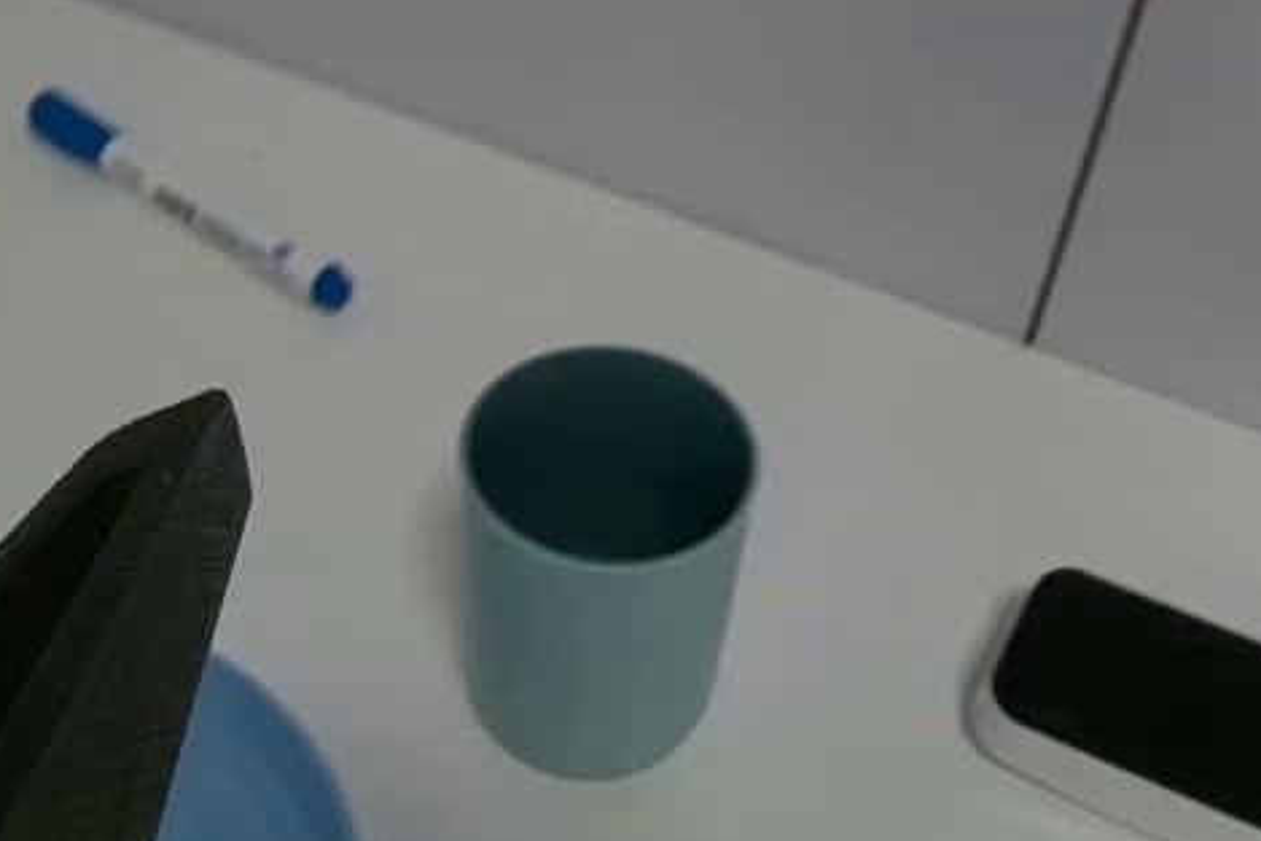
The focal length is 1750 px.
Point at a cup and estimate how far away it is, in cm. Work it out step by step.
Location: (600, 452)
Edge pixels: (607, 347), (607, 777)
Size in pixels = 777 - 347 = 430 px
Actual size ~ 11.5 cm
Distance = focal length * actual size / size in pixels = 1750 * 11.5 / 430 = 46.8 cm
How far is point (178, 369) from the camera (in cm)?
55.5
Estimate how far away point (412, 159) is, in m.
0.63
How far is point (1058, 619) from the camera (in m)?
0.49
